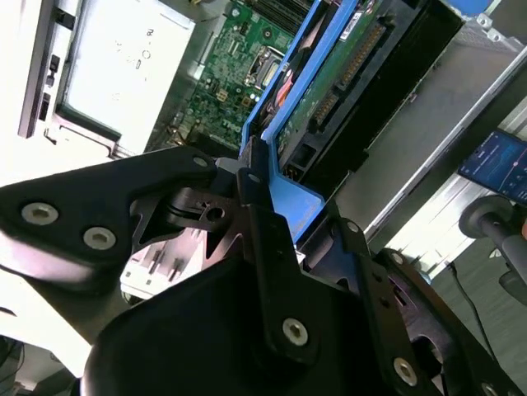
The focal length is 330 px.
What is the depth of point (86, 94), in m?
0.279
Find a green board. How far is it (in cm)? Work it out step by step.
Position in the image: (249, 49)
Opposite edges: (206, 134), (263, 19)
Apparent size = √((263 − 206)² + (134 − 19)²) = 128 px
Physical size ≈ 15.8 cm
Distance from the camera = focal length × physical size / apparent size = 330 × 15.8 / 128 = 40.7 cm
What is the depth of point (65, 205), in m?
0.072
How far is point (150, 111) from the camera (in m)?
0.287
